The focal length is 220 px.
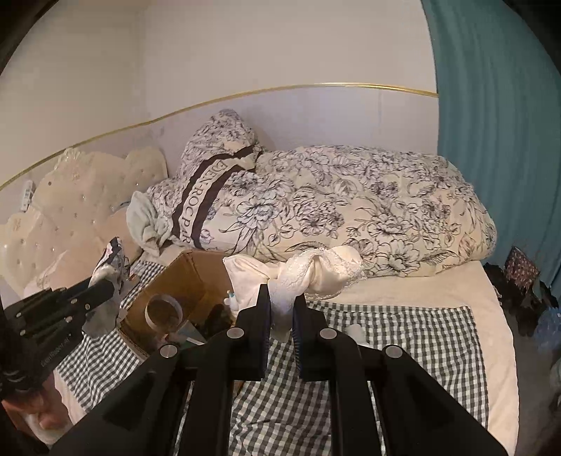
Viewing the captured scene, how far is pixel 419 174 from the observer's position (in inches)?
23.51

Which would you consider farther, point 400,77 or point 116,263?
point 400,77

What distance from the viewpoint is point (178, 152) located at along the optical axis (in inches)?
59.02

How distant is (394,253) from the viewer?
19.64 inches

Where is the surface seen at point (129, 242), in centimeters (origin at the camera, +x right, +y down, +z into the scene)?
(-59.3, 2.8, 70.1)

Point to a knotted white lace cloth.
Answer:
[309,274]

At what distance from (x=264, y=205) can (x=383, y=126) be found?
83.6 cm

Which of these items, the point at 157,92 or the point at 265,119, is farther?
the point at 157,92

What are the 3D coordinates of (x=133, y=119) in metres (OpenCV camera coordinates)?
(-1.206, -0.955, 1.277)

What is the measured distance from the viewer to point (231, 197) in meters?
0.61

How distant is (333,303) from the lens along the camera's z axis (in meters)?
0.49

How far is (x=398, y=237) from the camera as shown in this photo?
507mm

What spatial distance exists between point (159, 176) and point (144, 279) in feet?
4.08

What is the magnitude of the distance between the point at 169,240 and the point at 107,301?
0.77 m

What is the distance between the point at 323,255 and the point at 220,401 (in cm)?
9.1

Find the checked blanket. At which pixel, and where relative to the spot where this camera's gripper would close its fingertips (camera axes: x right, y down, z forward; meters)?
(403, 336), offset (0.257, 0.177, 0.236)

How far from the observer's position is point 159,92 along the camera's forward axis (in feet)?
4.18

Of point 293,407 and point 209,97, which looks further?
point 209,97

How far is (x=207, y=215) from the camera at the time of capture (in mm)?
610

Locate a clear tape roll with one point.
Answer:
(164,310)
